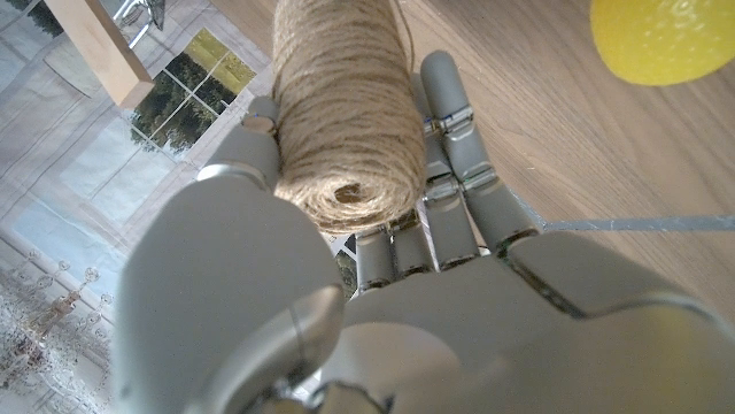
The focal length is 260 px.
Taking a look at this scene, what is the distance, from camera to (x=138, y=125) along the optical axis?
1.784ft

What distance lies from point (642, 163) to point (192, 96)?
73.4 cm

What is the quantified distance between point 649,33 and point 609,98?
0.352ft

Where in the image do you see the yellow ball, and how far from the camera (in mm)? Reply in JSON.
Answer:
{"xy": [665, 41], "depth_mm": 112}

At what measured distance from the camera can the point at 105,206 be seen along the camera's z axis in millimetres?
521

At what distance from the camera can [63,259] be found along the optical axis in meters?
0.504

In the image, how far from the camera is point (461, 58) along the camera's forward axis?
10.18 inches

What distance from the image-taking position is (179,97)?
1.841 feet

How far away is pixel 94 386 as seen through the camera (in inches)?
18.89

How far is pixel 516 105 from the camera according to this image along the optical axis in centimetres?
25.7

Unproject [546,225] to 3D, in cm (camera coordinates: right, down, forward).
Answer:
(27.1, 1.7, 37.6)

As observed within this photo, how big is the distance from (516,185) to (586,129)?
13.0 cm

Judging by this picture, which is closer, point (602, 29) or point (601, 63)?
point (602, 29)

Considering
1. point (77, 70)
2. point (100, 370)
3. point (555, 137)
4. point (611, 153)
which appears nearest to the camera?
point (611, 153)

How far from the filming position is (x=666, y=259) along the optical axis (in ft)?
0.919

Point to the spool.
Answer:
(343,127)

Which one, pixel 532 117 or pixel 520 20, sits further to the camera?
pixel 532 117

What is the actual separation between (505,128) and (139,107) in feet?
2.291

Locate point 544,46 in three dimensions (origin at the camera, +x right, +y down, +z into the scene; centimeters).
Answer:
(14.4, -12.0, 20.1)
